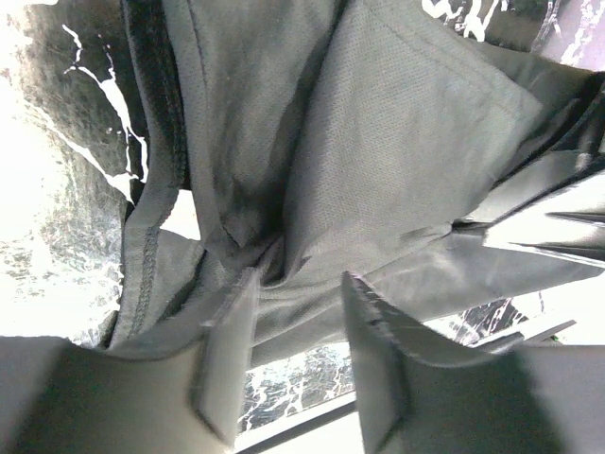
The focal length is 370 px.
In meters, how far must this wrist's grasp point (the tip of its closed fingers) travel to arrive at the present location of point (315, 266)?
0.05

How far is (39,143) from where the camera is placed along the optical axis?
123 mm

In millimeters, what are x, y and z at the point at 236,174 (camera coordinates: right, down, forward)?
(-29, -25, 162)

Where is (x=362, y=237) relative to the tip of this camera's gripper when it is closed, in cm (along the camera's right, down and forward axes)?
(3.2, -1.6, 3.9)

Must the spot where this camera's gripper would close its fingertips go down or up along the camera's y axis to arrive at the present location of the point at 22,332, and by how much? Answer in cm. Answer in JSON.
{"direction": "down", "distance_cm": 2.4}

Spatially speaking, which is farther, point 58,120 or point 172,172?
point 172,172

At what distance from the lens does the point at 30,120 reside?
0.12 m

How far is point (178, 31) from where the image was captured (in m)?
0.12

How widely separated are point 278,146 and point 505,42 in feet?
0.48

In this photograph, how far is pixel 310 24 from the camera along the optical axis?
14.0cm

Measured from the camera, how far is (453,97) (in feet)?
0.56

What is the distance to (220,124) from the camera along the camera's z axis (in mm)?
148

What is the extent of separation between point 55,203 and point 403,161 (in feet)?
0.48

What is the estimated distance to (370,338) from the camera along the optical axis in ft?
0.32

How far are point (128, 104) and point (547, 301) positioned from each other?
56.4 centimetres

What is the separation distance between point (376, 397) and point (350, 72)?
112mm

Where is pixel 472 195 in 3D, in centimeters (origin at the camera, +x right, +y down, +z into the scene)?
(11.0, -2.3, 23.9)

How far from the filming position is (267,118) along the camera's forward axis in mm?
155

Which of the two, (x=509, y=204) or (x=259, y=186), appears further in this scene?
(x=509, y=204)

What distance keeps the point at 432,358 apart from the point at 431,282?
0.26 meters

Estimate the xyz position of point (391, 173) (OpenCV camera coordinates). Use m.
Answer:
(0.042, -0.027, 0.176)

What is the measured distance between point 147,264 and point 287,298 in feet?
0.25

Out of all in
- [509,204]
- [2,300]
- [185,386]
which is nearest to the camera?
[185,386]

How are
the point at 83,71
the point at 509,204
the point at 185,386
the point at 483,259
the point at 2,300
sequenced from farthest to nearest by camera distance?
the point at 483,259, the point at 509,204, the point at 2,300, the point at 83,71, the point at 185,386

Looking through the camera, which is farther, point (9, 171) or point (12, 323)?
point (12, 323)

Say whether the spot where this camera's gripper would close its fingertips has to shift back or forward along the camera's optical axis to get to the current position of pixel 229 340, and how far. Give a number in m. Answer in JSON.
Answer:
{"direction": "back", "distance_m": 0.050}

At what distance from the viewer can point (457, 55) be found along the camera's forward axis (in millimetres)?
156
